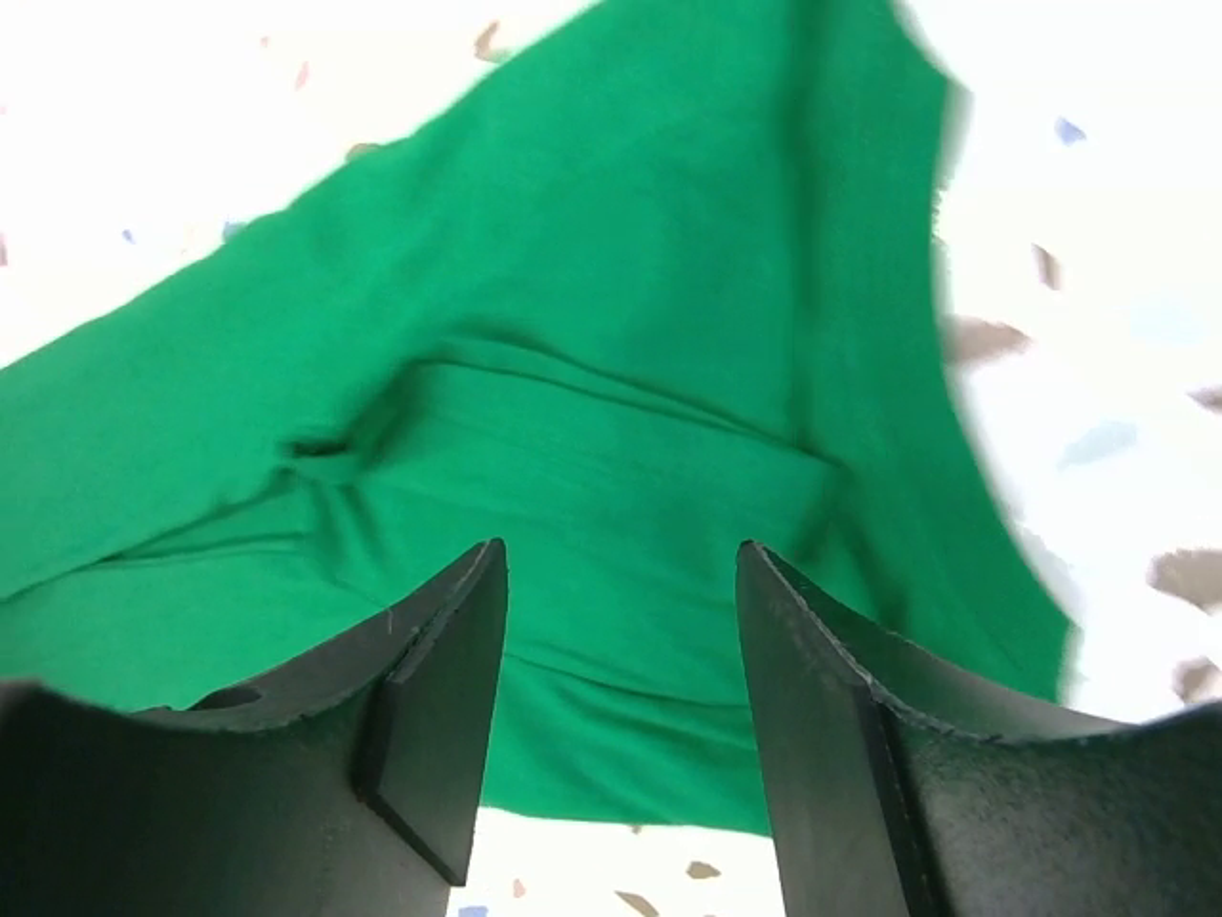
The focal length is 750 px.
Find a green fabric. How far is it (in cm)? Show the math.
Location: (608, 323)
Edges: (532, 50), (532, 812)
Apparent span = 812 − 50 = 762 px
True span ≈ 23.5 cm
Depth = focal length × true span / apparent span = 750 × 23.5 / 762 = 23.1 cm
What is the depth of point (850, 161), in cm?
18.2
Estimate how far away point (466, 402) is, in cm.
23.6
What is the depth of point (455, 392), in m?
0.236
